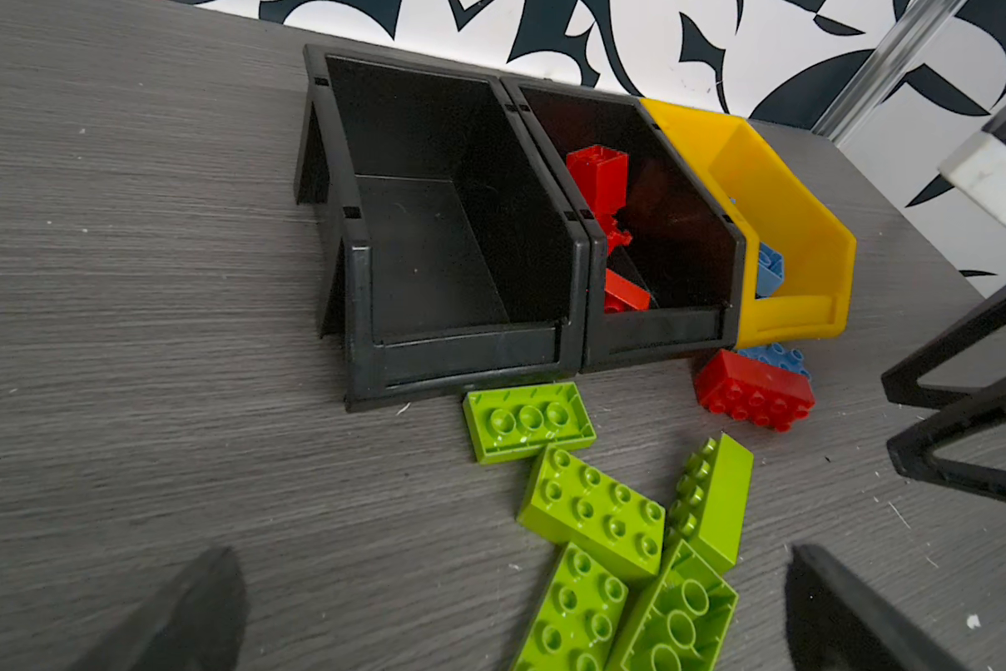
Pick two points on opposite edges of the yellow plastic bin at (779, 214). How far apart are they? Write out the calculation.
True size ≈ 18.6 cm
Edges: (727, 115), (814, 337)
Apparent size = √((814 − 727)² + (337 − 115)²) = 238 px
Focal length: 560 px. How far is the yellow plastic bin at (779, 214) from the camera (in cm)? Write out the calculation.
Distance from the camera = focal length × true size / apparent size = 560 × 18.6 / 238 = 43.8 cm
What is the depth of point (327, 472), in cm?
24.4
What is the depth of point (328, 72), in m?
0.31
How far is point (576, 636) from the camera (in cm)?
22.5
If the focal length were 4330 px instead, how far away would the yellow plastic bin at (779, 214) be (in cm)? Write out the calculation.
Distance from the camera = focal length × true size / apparent size = 4330 × 18.6 / 238 = 338.4 cm
